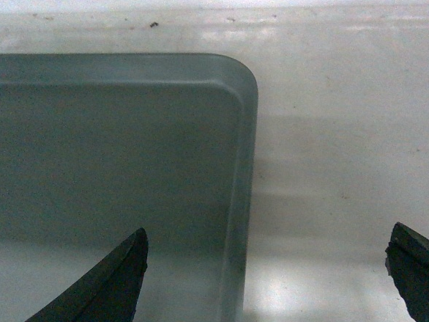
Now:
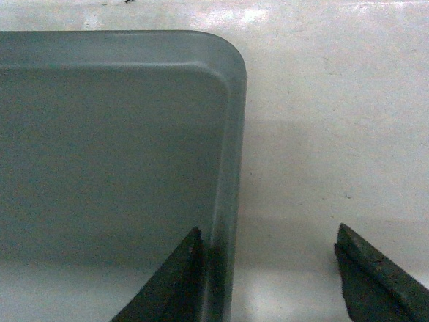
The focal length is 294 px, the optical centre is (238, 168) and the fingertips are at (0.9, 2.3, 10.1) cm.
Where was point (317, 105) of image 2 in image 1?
[319, 118]
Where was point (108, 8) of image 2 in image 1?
[135, 31]
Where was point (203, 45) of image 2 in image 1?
[221, 66]
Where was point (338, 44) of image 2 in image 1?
[339, 64]
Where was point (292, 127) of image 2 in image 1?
[297, 137]
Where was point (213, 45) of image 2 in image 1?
[229, 66]
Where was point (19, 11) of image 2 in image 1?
[57, 34]
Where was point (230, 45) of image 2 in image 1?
[244, 66]
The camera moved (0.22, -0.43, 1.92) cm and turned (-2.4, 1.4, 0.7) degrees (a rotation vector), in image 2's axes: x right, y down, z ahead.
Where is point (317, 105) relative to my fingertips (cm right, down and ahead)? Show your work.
In image 1: (319, 118)
Lens distortion: small
With the camera's turn undone = (319, 118) rotated by (2.4, -1.4, -0.7) degrees = (311, 105)
Shift in x = 311 − 317 = -6 px, too small to triangulate
Estimated depth ≈ 14.0 cm
Right of the camera = (x − centre x) × depth ÷ focal length = (317 − 238) × 14.0 ÷ 294 = 3.8 cm
Down from the camera = (y − centre y) × depth ÷ focal length = (105 − 168) × 14.0 ÷ 294 = -3.0 cm
Offset = (right, down, depth) − fingertips = (3.8, -3.0, 14.0) − (0.9, 2.3, 10.1) = (2.9, -5.3, 3.9) cm
Between the fingers? no
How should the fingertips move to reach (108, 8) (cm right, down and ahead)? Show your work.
In image 1: (135, 31)
Lens distortion: small
With the camera's turn undone = (135, 31) rotated by (2.4, -1.4, -0.7) degrees = (123, 16)
Shift in x = 123 − 108 = 15 px
Pixels from centre = 123 − 238 = -115 px
Depth = (focal length × move right − pixels from centre × move ahead) ÷ shift = (294 × 0.22 − (-115) × 1.92) ÷ 15 = (64.68 − (-220.8)) ÷ 15 = 285.48 ÷ 15 = 19.0 cm
Right of the camera = (x − centre x) × depth ÷ focal length = (108 − 238) × 19.0 ÷ 294 = -8.4 cm
Down from the camera = (y − centre y) × depth ÷ focal length = (8 − 168) × 19.0 ÷ 294 = -10.3 cm
Offset = (right, down, depth) − fingertips = (-8.4, -10.3, 19.0) − (0.9, 2.3, 10.1) = (-9.3, -12.6, 8.9) cm
Between the fingers? no
